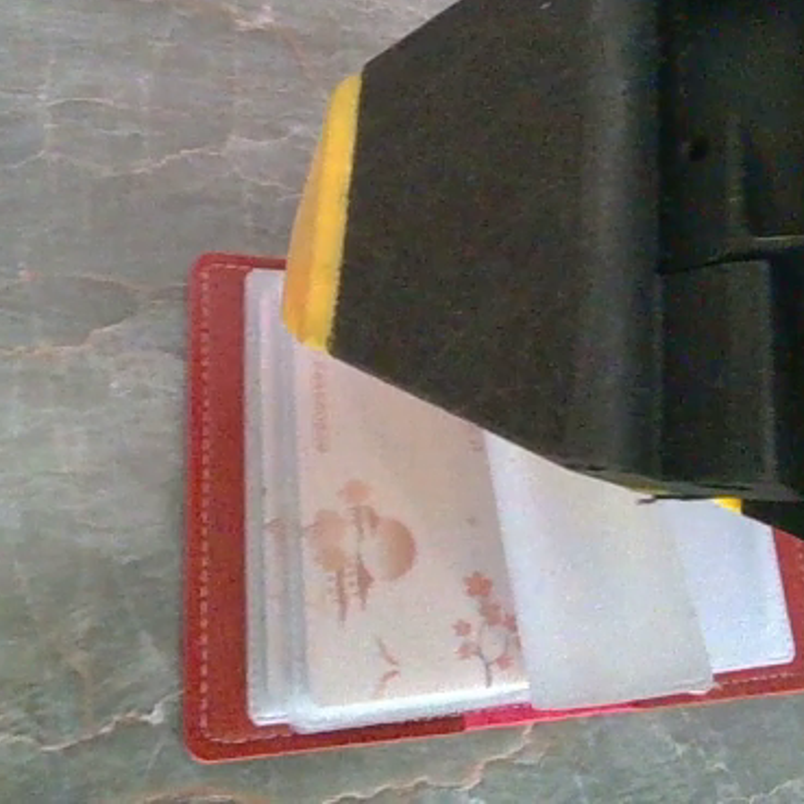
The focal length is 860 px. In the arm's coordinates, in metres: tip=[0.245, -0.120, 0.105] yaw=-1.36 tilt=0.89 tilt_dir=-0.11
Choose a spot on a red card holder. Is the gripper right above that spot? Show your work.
Red card holder: at (221, 733)
Where the gripper would land: (237, 613)
Gap right in the image ≈ -0.002 m
Gap up in the image ≈ -0.022 m
Image right, in the arm's axes = (cos(yaw), sin(yaw)) = (cos(-1.36), sin(-1.36)) = (0.209, -0.978)
Image up, in the arm's axes = (-sin(yaw), cos(yaw)) = (0.978, 0.209)
Move = gap right × image right + gap up × image up = -0.002 × (0.209, -0.978) + (-0.022) × (0.978, 0.209) = (-0.022, -0.003) m
New position = tip + move = (0.245, -0.120) + (-0.022, -0.003) = (0.223, -0.123) m
Distance to move = √((-0.022)² + (-0.003)²) = 0.022 m
Lined up (within 0.02 m)? 0.022 ≥ 0.02, so no
